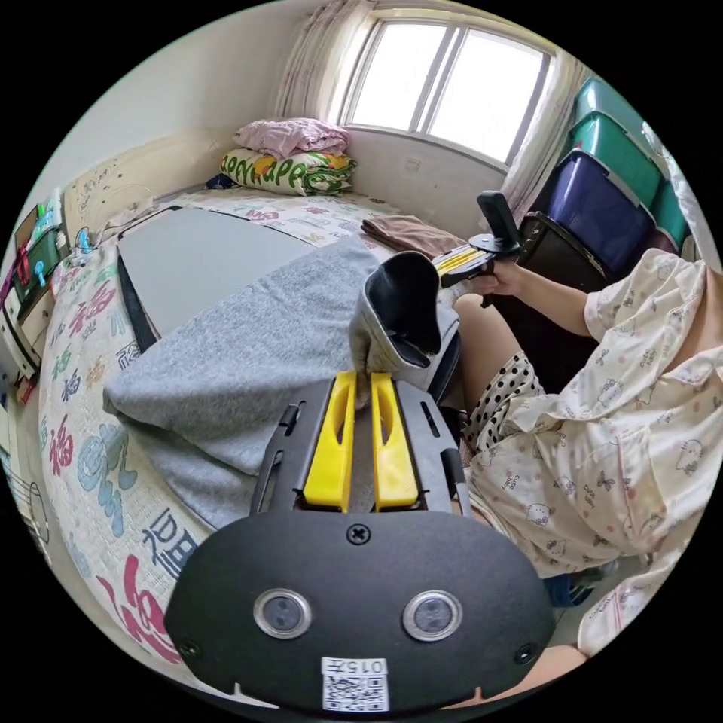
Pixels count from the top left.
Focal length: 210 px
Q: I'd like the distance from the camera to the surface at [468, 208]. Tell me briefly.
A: Roughly 108.8 cm.
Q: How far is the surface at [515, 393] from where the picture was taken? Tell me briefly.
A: Roughly 43.1 cm.
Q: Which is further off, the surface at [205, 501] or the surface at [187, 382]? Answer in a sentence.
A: The surface at [187, 382] is farther.
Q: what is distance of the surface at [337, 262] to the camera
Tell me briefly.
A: About 51.4 cm from the camera.
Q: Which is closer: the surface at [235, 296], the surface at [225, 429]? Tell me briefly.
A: Should be the surface at [225, 429].
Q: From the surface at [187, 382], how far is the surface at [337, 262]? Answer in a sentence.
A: My estimate is 44.3 cm.
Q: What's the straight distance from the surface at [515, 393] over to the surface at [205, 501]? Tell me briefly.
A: Straight line: 61.5 cm.
